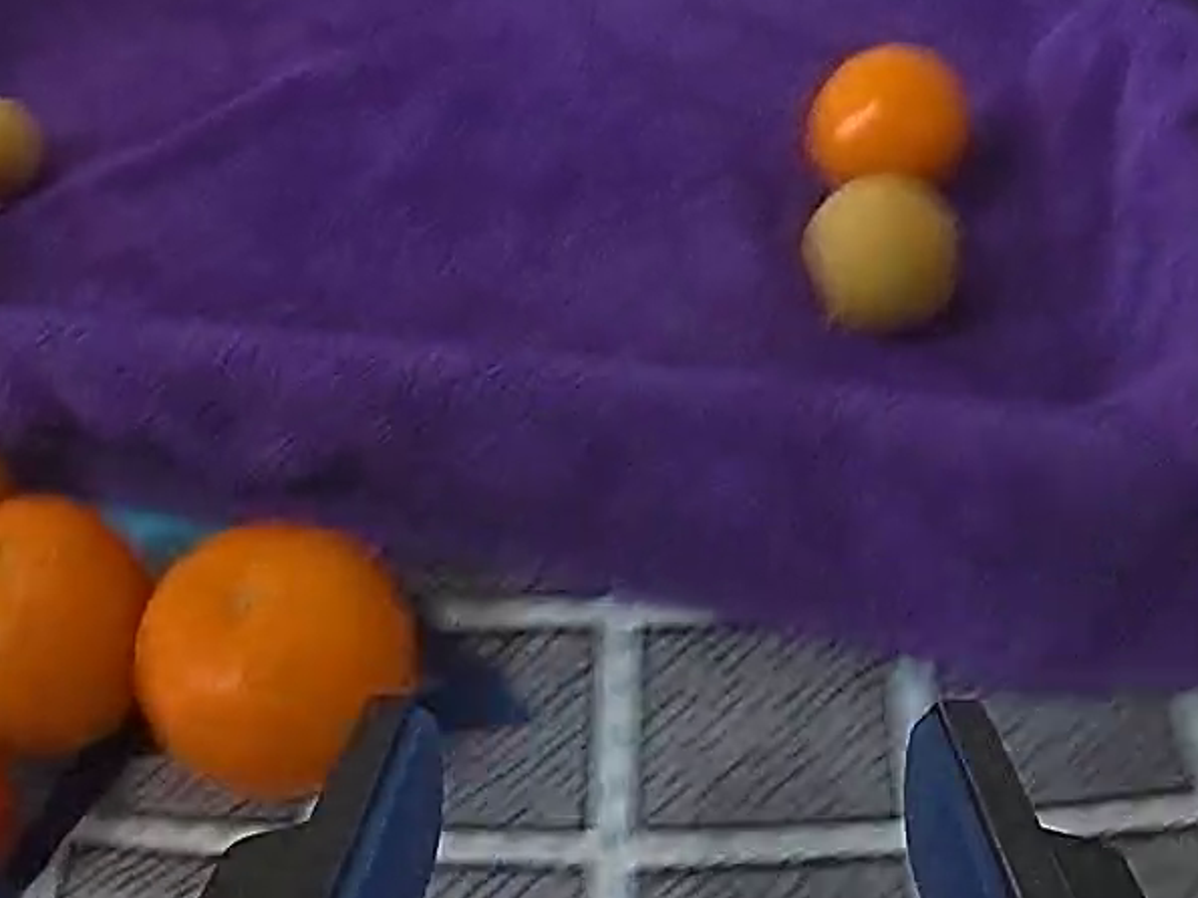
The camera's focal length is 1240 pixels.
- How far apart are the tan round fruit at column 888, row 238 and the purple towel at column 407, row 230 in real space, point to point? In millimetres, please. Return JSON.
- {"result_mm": 98}
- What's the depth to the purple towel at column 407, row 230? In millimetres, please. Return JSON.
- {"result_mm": 245}
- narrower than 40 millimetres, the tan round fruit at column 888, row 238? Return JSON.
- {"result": true}
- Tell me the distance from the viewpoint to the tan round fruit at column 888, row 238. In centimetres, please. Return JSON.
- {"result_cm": 20.8}
